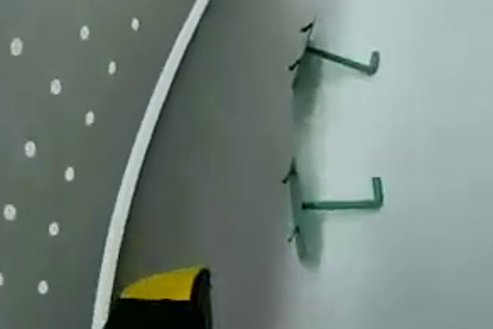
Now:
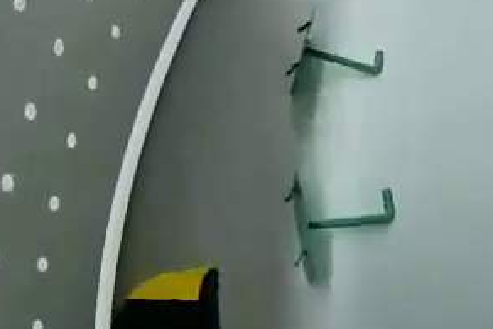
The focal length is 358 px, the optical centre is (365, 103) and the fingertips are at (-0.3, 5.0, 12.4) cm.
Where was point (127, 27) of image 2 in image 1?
[146, 20]
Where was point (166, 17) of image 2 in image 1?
[180, 14]
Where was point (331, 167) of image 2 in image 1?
[326, 158]
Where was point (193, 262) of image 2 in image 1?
[185, 261]
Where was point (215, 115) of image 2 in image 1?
[221, 105]
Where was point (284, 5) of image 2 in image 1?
[289, 7]
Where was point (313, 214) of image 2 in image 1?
[307, 197]
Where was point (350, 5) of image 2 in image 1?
[352, 9]
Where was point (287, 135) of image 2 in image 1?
[287, 125]
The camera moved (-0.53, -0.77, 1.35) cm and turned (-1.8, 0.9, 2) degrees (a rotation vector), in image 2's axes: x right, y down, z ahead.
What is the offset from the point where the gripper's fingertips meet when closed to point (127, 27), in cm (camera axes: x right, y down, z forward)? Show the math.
Match in image 1: (146, 20)
Lens distortion: significant, but it mostly cancels in the depth
With the camera's turn undone = (146, 20) rotated by (1.8, -0.9, -2) degrees = (133, 15)
Shift in y = 15 - 27 = -12 px
Pixels from centre = 15 - 103 = -88 px
Depth = (focal length × move down - pixels from centre × move ahead) / shift = (358 × (-0.77) - (-88) × 1.35) / (-12) = (-275.66 - (-118.8)) / (-12) = -156.86 / (-12) = 13.1 cm
Right of the camera ≈ -10.6 cm
Down from the camera ≈ -3.4 cm
Offset = (right, down, depth) - fingertips = (-10.6, -3.4, 13.1) - (-0.3, 5.0, 12.4) = (-10.3, -8.4, 0.7) cm
Would the fingertips close on that exact spot? no
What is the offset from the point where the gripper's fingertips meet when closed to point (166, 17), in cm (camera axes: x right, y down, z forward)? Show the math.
Match in image 1: (180, 14)
Lens distortion: too large to triangulate
Estimated depth ≈ 17.0 cm
Right of the camera ≈ -10.9 cm
Down from the camera ≈ -4.7 cm
Offset = (right, down, depth) - fingertips = (-10.9, -4.7, 17.0) - (-0.3, 5.0, 12.4) = (-10.6, -9.7, 4.6) cm
Would the fingertips close on that exact spot? no
